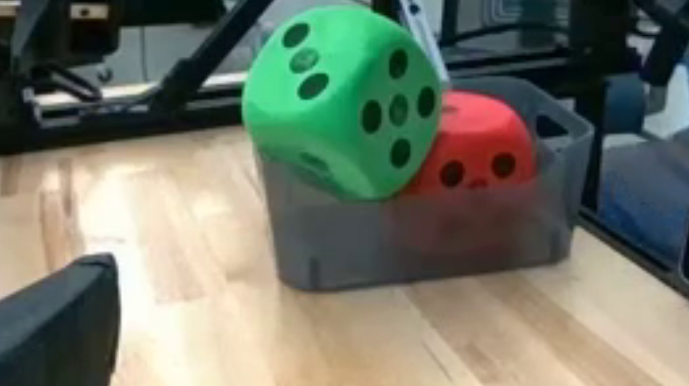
how far point 324,185 from point 645,353
A) 18.4cm B) 32.9cm C) 10.3cm
Answer: A) 18.4cm
how far between point 203,355 and point 298,103
A) 55.8cm B) 13.5cm C) 27.5cm D) 113.3cm
Answer: B) 13.5cm
Can you tell how far point 298,103 is from the camera?
A) 42.0cm B) 68.6cm C) 25.7cm D) 15.8cm
Answer: A) 42.0cm
How far does point 203,355 lie from the point of view of this shot?
A) 43.4cm B) 27.6cm
Answer: A) 43.4cm
Report the depth value at point 524,363.
A) 29.8cm B) 41.9cm C) 58.9cm D) 82.7cm
Answer: B) 41.9cm
